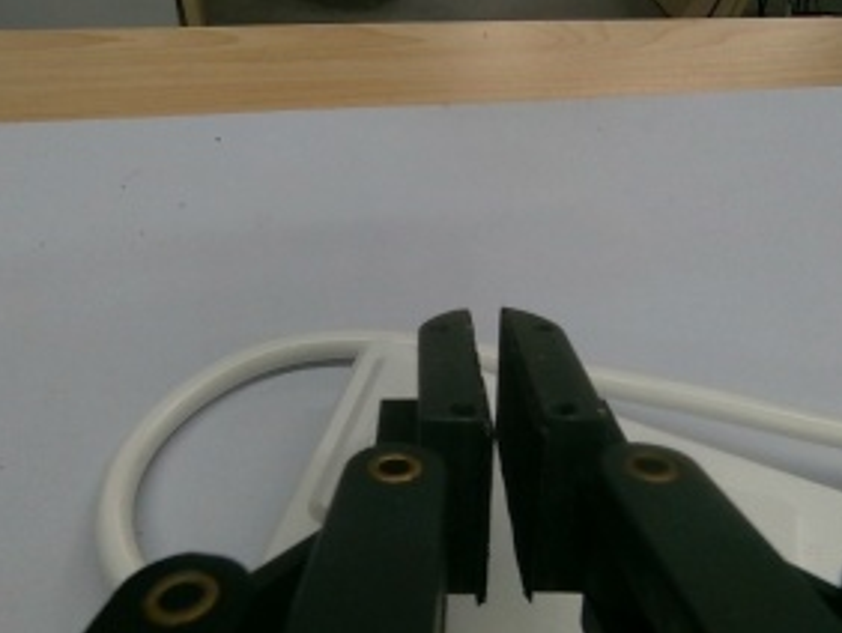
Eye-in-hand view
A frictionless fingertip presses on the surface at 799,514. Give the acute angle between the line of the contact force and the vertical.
1 deg

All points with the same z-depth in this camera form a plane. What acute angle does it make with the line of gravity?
51 deg

